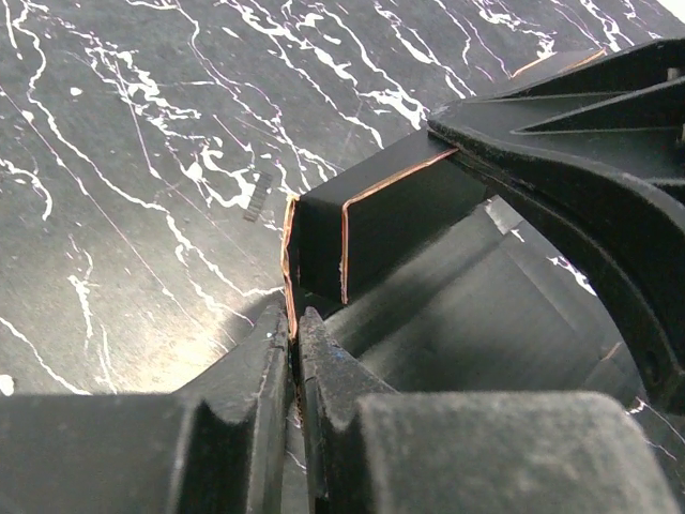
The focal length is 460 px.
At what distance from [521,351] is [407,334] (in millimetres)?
65

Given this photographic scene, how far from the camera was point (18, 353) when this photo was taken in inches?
6.54

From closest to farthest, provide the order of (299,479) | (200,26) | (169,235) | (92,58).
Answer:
1. (299,479)
2. (169,235)
3. (92,58)
4. (200,26)

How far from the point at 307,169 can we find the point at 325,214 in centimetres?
11.4

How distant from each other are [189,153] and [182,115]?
0.025 metres

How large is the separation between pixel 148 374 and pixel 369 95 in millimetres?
214

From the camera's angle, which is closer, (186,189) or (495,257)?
(186,189)

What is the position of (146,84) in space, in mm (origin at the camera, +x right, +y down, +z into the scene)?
(-106, -93, 241)

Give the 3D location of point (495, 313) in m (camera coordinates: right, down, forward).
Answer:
(0.081, 0.030, 0.254)

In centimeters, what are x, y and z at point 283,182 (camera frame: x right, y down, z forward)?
(-3.2, -4.0, 24.6)

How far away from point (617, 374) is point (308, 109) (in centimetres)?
22.9

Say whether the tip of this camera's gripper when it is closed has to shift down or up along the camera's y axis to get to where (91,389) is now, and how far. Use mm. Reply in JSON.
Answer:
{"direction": "down", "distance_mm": 32}

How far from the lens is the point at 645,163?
0.134 m

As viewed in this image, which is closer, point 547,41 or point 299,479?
point 299,479

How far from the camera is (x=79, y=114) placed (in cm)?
21.9

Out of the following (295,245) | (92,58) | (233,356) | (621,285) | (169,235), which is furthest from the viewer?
(92,58)

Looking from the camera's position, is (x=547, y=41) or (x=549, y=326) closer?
(x=549, y=326)

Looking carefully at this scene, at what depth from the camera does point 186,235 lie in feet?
0.697

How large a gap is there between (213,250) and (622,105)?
16.5cm

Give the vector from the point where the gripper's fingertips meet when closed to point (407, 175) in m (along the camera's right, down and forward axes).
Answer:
(0.037, -0.046, 0.009)

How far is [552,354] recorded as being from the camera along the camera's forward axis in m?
0.256

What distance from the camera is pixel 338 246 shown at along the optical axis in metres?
0.148

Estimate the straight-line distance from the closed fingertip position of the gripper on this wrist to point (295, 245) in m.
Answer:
0.023

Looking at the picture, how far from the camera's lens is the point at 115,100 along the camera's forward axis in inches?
9.05

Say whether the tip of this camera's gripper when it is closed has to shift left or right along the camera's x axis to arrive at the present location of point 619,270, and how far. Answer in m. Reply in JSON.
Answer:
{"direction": "right", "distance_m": 0.087}

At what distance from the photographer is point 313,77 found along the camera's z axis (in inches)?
11.34

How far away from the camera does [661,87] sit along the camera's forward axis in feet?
0.448
